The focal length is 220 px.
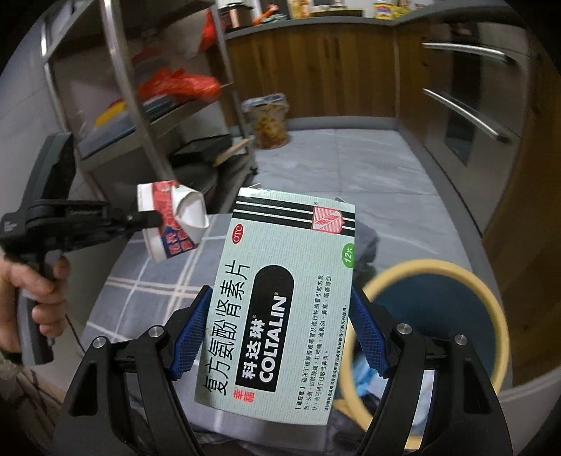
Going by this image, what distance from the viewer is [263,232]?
0.367 ft

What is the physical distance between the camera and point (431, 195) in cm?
72.7

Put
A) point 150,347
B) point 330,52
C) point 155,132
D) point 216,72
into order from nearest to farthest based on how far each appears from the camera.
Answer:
1. point 150,347
2. point 155,132
3. point 330,52
4. point 216,72

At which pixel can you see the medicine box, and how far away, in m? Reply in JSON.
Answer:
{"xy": [280, 291], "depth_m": 0.100}

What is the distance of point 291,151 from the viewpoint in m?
1.156

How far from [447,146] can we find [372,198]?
38.5cm

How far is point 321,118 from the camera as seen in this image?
1274mm

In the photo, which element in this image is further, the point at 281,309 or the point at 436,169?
the point at 436,169

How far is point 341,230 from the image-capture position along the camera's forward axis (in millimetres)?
113

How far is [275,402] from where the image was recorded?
7.9 centimetres

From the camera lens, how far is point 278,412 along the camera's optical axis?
3.00 inches

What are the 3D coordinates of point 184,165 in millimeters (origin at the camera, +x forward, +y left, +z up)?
(737, 369, 252)

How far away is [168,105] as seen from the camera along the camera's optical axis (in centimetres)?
42.4

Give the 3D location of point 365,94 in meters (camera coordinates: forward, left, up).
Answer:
(1.086, -0.529, 0.863)

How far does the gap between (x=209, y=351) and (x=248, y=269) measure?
0.046m

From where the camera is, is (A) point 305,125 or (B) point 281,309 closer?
(B) point 281,309

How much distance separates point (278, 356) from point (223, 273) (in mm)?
49

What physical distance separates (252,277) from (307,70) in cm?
139.0
